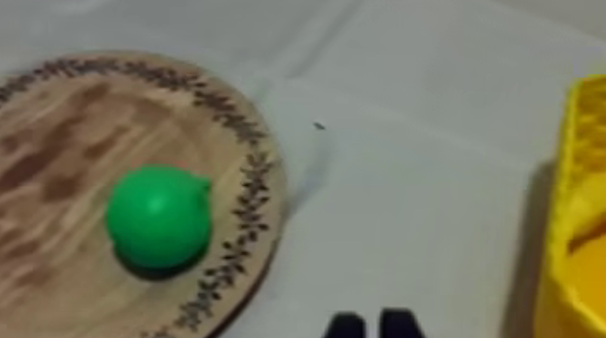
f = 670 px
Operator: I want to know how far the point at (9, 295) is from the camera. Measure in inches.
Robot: The point at (9, 295) sits about 15.8 in away.
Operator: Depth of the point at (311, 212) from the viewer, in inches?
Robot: About 17.9 in.
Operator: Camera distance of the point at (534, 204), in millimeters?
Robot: The camera is 464 mm from the point at (534, 204).
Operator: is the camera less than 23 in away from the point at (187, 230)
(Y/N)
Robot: Y
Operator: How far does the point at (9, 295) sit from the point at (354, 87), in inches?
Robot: approx 12.1 in
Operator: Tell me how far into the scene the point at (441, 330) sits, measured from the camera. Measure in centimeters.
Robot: About 39.6 cm.
